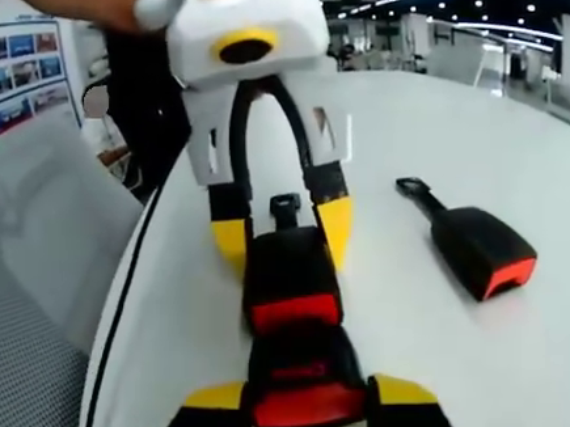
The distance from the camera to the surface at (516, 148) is 33.2 centimeters.
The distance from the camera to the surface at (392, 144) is 35.7 centimeters.
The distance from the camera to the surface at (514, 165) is 28.0 centimeters.
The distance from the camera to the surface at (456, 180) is 25.8 centimeters.
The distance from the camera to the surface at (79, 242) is 21.4 centimeters.
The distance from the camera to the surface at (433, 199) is 21.9 centimeters.
